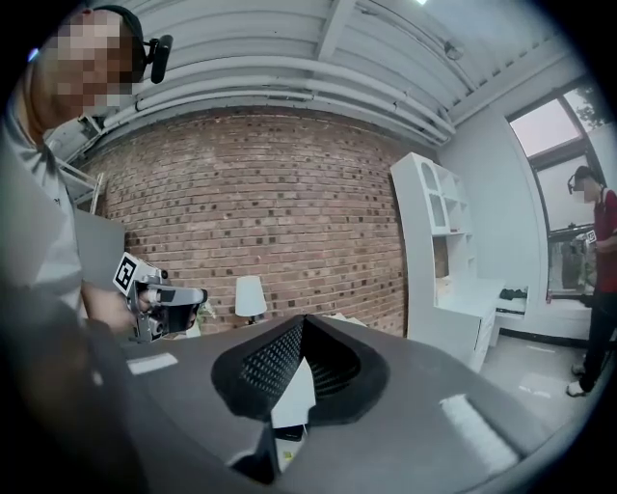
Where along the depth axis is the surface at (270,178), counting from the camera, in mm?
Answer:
~925 millimeters
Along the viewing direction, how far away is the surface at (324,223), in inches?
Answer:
~38.7 inches
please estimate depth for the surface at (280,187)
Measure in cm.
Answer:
~93.5 centimeters
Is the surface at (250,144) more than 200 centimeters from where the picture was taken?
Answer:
no
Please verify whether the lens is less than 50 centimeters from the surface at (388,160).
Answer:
no
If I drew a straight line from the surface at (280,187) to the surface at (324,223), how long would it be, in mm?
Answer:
~387 millimeters
